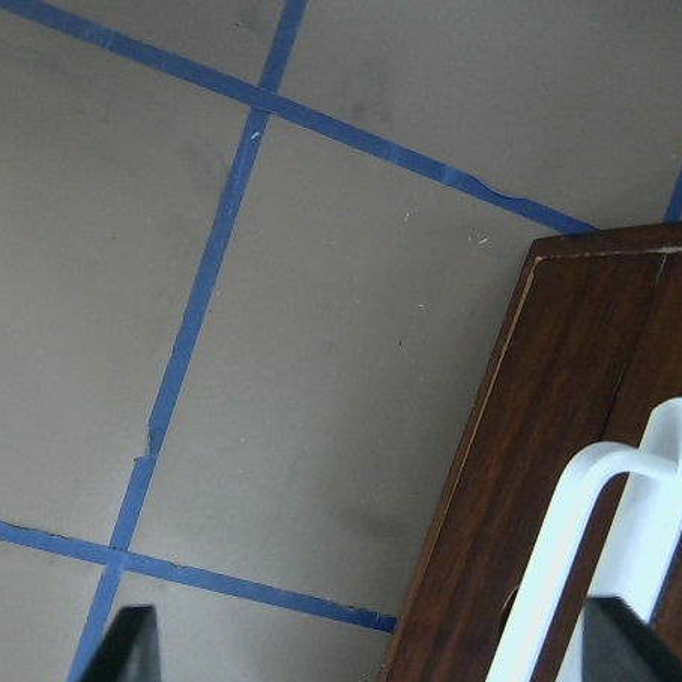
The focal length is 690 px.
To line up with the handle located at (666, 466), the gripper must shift right.
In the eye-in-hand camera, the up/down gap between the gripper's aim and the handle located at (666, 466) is 1.8 centimetres up.
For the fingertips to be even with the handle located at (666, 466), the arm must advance 6.8 centimetres.
